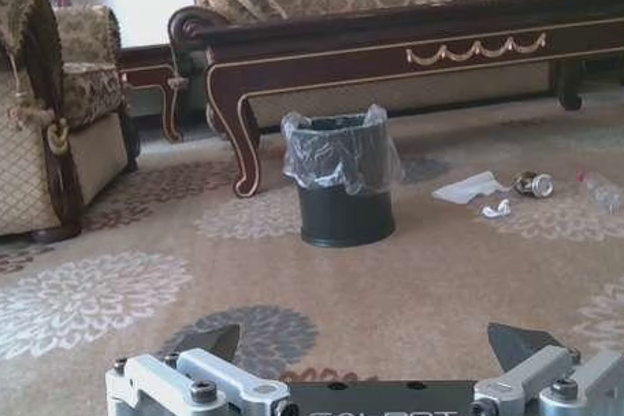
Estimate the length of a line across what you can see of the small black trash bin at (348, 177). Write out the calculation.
Physical span ≈ 24.1 cm
Opposite edges: (297, 181), (402, 173)
Span in pixels = sqrt((402 - 297)^2 + (181 - 173)^2) = 105 px
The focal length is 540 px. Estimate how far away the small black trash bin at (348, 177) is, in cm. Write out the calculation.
Depth = focal length * physical span / span in pixels = 540 * 24.1 / 105 = 123.9 cm
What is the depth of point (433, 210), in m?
1.394
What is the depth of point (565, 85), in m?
2.521
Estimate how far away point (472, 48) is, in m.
1.682
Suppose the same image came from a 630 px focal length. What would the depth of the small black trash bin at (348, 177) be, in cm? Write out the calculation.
Depth = focal length * physical span / span in pixels = 630 * 24.1 / 105 = 144.6 cm
